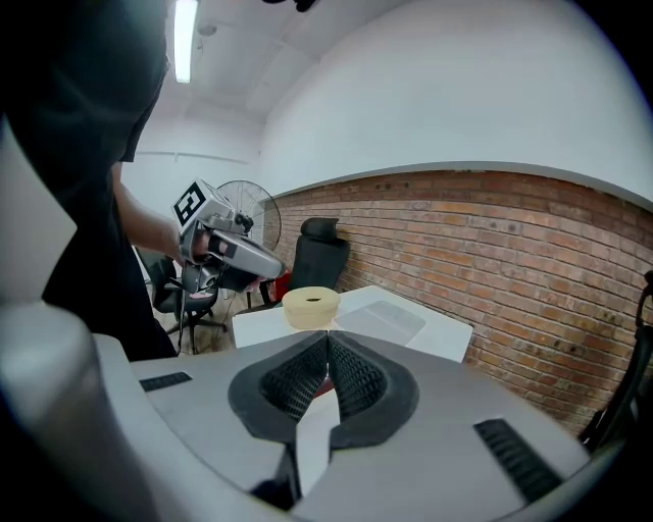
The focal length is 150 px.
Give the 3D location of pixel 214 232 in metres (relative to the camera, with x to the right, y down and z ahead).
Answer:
(-0.146, -0.032, 0.174)

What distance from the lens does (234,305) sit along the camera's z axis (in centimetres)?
184.9

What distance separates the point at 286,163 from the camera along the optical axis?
1631 millimetres

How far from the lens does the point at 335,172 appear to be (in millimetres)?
1024

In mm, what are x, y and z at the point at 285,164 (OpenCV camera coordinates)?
(-502, -1120, 1657)

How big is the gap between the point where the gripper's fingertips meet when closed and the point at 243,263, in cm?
13.0

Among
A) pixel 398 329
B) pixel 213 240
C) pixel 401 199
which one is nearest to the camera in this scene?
pixel 213 240

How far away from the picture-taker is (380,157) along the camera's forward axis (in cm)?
74.2

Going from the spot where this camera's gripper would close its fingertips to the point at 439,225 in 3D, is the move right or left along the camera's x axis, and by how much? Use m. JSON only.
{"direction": "right", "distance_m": 0.571}

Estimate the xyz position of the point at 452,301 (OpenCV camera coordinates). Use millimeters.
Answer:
(622, 217, 622)

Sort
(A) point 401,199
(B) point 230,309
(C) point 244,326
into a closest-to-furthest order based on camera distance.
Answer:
1. (C) point 244,326
2. (A) point 401,199
3. (B) point 230,309

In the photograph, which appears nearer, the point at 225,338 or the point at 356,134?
the point at 356,134

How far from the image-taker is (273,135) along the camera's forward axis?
1.960 metres

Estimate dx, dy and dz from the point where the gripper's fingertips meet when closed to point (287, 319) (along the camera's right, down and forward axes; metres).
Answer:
(-0.141, 0.180, 0.435)

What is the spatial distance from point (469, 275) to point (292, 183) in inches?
65.37

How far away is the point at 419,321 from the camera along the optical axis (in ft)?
1.422

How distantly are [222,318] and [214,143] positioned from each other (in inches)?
112.85

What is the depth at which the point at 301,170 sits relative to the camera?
1375 mm

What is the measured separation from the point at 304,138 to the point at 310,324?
1.655 metres

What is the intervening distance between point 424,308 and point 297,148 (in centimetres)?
179.7

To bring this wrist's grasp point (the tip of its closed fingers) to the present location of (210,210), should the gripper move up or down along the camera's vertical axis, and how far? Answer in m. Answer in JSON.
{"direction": "up", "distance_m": 0.116}

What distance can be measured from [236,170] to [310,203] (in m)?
1.973

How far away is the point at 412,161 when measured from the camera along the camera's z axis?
60.9 centimetres

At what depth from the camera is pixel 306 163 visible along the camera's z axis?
1.303 meters

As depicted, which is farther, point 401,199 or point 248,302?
point 248,302

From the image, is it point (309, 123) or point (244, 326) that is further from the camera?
point (309, 123)

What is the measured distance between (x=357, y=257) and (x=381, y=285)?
0.870ft
